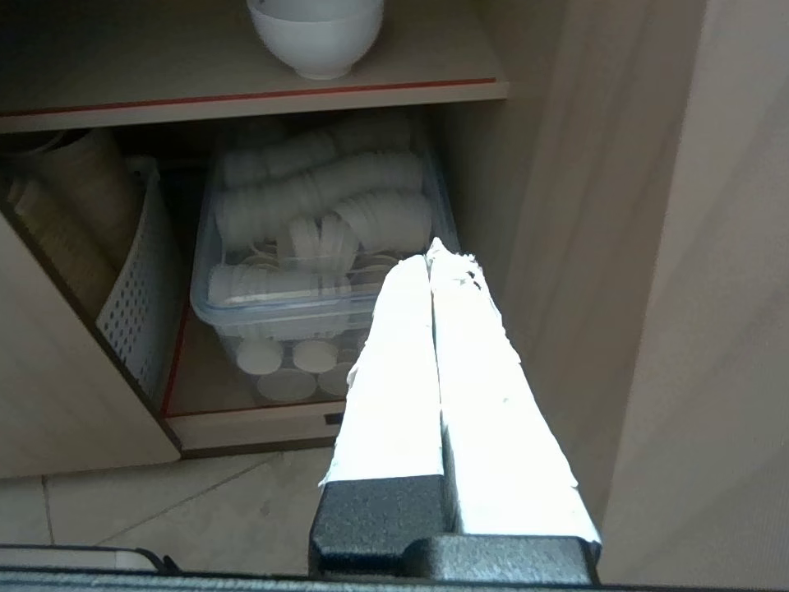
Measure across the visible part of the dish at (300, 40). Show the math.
Real size ≈ 9.9 cm
Edge pixels: (260, 40), (376, 40)
Size in the image = 376 − 260 = 116 px
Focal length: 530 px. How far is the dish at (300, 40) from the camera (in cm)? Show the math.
Depth = focal length × real size ÷ size in the image = 530 × 9.9 ÷ 116 = 45.2 cm
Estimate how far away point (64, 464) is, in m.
0.69
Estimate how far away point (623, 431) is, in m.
0.34
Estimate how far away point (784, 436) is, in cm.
22.1
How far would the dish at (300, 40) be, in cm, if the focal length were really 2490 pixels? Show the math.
Depth = focal length × real size ÷ size in the image = 2490 × 9.9 ÷ 116 = 212.5 cm
